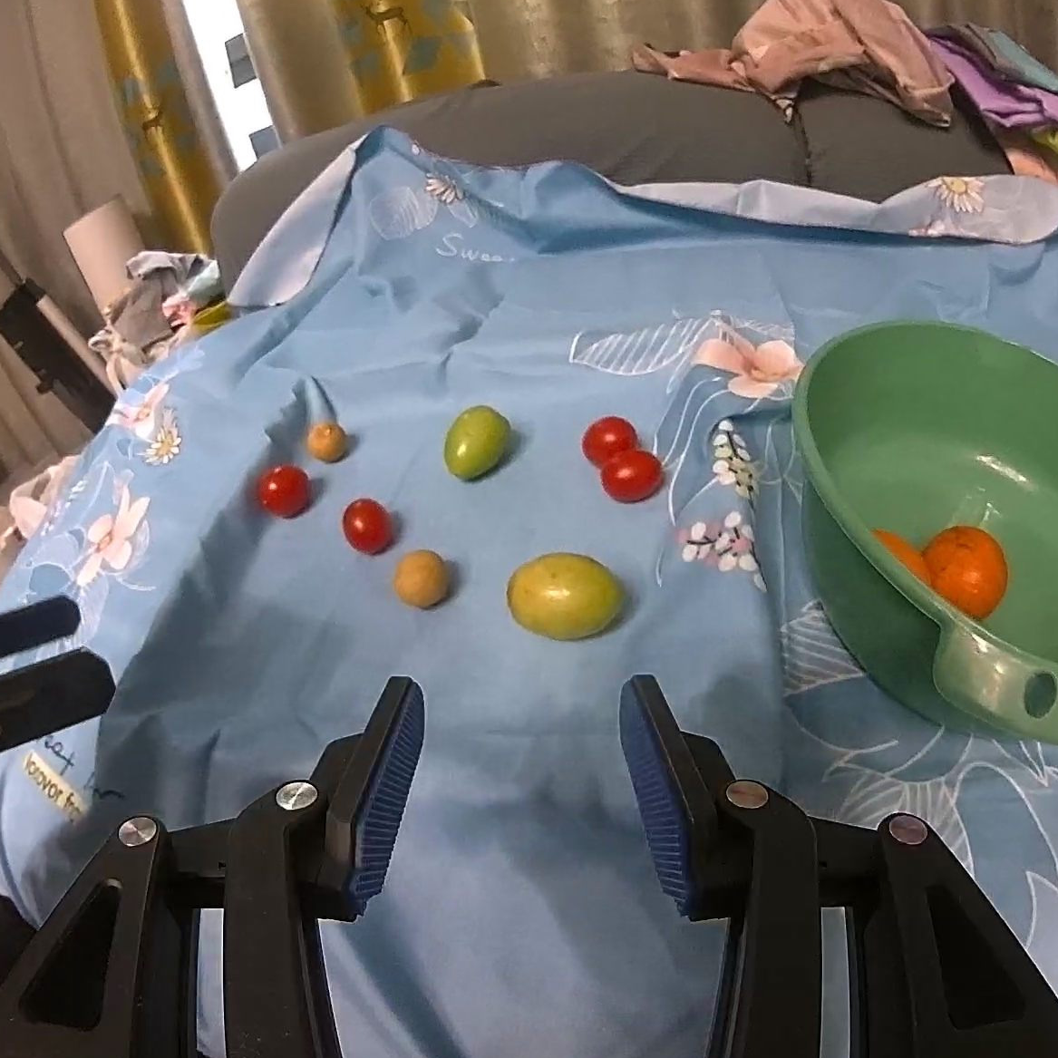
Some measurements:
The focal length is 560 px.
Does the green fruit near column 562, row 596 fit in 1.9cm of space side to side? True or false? false
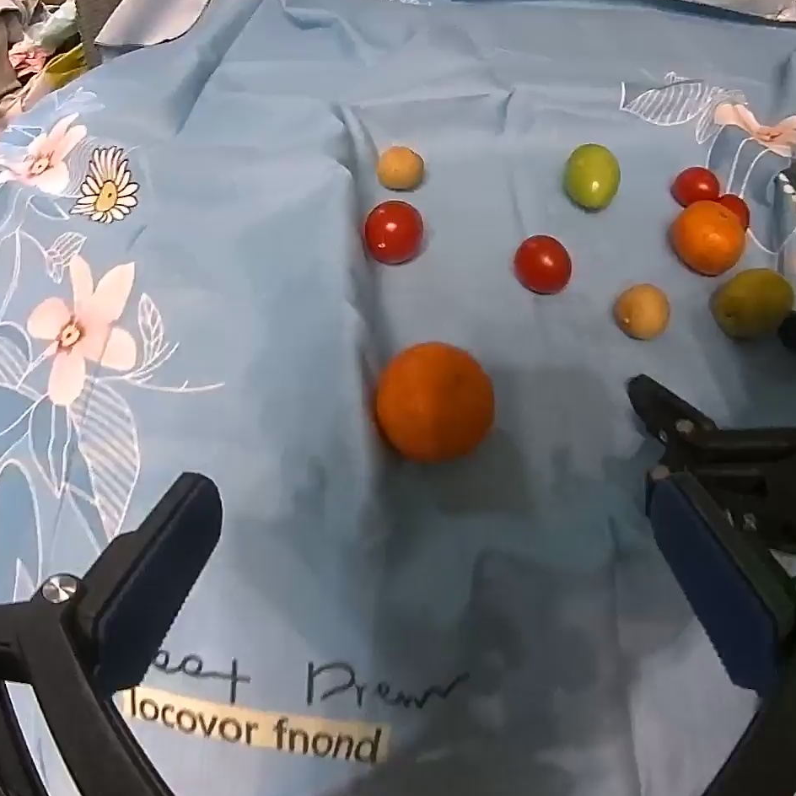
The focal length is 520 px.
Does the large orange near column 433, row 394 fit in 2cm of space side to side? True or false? false
